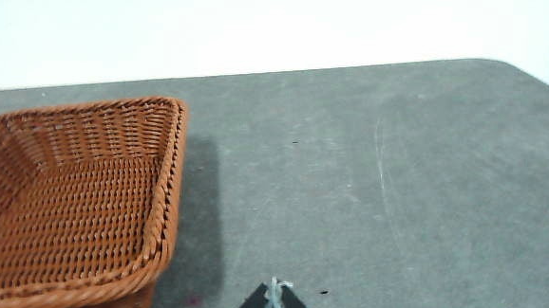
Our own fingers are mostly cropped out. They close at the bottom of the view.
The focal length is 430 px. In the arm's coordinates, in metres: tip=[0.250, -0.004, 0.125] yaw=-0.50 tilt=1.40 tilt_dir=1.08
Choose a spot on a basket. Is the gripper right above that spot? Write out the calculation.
Basket: at (160, 242)
Spot straight below the gripper: below the image
Error right in the image ≈ -0.068 m
Error up in the image ≈ 0.098 m
Image right, in the arm's axes = (cos(yaw), sin(yaw)) = (cos(-0.50), sin(-0.50)) = (0.878, -0.479)
Image up, in the arm's axes = (-sin(yaw), cos(yaw)) = (0.479, 0.878)
Move = error right · image right + error up · image up = -0.068 · (0.878, -0.479) + 0.098 · (0.479, 0.878) = (-0.013, 0.119) m
Target = tip + move = (0.250, -0.004) + (-0.013, 0.119) = (0.237, 0.115) m
Distance to move = √((-0.013)² + 0.119²) = 0.120 m
Lined up (within 0.02 m)? 0.120 ≥ 0.02, so no
